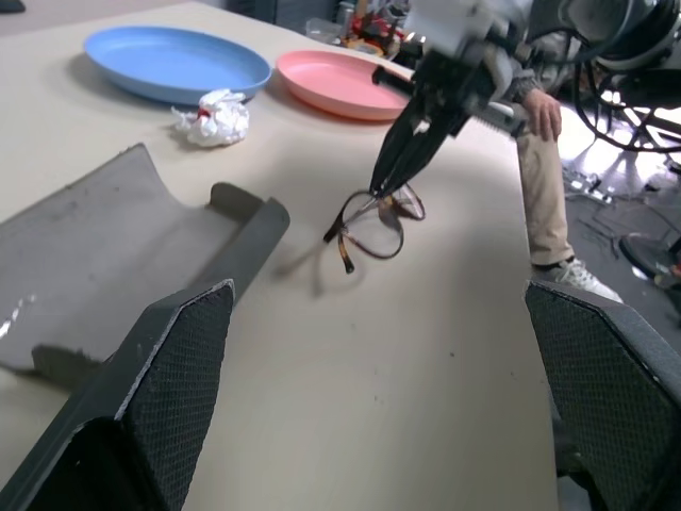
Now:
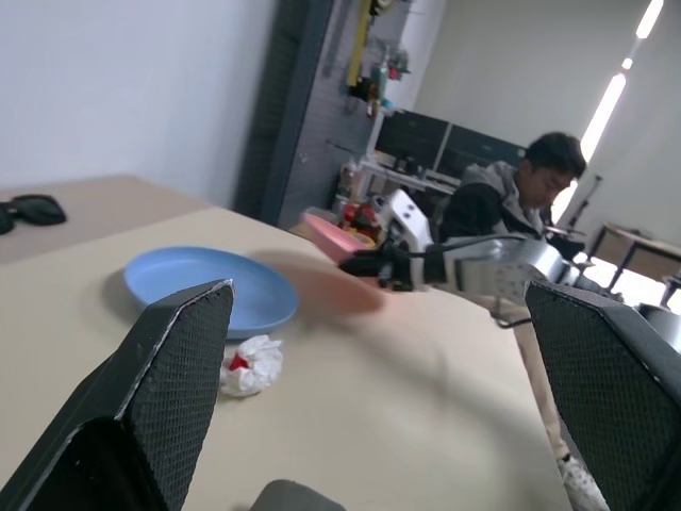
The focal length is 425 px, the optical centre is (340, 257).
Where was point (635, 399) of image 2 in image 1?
on the gripper
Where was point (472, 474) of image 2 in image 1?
[432, 207]
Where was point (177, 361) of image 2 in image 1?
on the gripper
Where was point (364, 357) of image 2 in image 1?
[340, 123]
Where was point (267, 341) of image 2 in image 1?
[228, 93]
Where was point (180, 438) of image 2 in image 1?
on the gripper
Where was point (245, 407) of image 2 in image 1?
[211, 157]
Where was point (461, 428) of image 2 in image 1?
[430, 177]
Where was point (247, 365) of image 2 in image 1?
[208, 115]
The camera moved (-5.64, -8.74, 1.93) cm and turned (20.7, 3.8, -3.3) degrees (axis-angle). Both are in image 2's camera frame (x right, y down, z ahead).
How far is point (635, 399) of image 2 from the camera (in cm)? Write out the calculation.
In image 1: it moves with the camera, so can't triangulate
Depth ~ 6.3 cm
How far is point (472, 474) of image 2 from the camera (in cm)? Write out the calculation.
In image 1: (432, 207)
Lens distortion: small
Corrected for the turn = (432, 207) rotated by (-20.7, -3.8, 3.3) degrees = (403, 367)
Shift in y = 367 - 474 = -107 px
Pixels from centre = 367 - 257 = 110 px
Depth = (focal length * move down - pixels from centre * move ahead) / shift = (425 * (-8.74) - 110 * 1.93) / (-107) = (-3714.5 - 212.3) / (-107) = -3926.8 / (-107) = 36.7 cm
